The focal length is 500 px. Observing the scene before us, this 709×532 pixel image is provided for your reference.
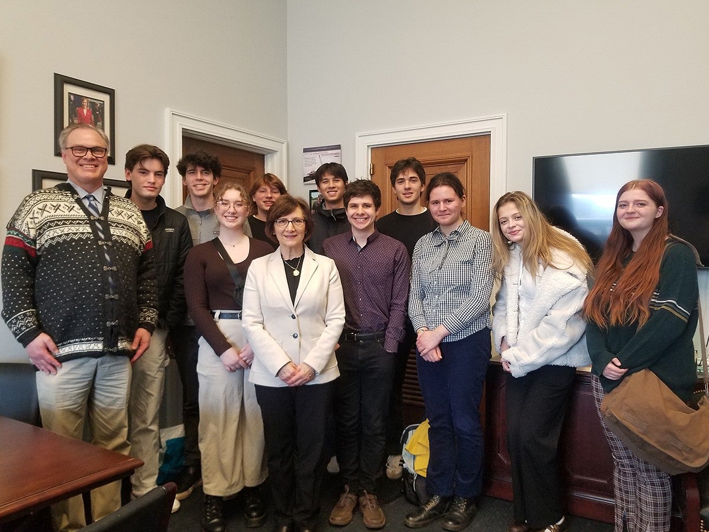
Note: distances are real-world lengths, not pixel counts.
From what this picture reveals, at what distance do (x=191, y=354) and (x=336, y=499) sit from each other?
0.99 m

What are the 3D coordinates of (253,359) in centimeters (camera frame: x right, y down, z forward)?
(-42, 39, 210)

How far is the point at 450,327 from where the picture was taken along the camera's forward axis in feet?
6.82

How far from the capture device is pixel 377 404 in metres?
2.20

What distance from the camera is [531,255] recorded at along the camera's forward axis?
2.01 m

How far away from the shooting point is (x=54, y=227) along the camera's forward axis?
180 cm

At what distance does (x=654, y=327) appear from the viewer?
5.49 feet

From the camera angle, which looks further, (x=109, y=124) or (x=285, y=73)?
(x=285, y=73)

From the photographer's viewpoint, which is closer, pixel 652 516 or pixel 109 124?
pixel 652 516

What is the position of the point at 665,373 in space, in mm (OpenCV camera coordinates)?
(1060, 366, 1699)

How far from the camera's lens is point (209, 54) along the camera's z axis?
334 cm

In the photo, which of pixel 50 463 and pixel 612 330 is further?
pixel 612 330

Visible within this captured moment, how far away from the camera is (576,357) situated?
197 centimetres

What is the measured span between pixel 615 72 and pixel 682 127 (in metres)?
0.50

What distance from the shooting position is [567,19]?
305 cm

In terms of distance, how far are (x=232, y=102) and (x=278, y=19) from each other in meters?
0.96

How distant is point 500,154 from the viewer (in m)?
3.29

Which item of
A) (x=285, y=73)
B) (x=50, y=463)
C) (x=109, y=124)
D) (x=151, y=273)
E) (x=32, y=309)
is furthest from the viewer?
(x=285, y=73)

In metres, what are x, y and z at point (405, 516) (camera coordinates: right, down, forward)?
(0.23, 1.14, 2.27)

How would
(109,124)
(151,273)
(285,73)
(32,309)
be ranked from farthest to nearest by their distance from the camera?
(285,73)
(109,124)
(151,273)
(32,309)

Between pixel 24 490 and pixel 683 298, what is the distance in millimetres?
1949

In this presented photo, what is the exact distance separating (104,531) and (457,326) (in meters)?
1.51

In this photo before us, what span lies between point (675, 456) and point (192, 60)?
327 centimetres
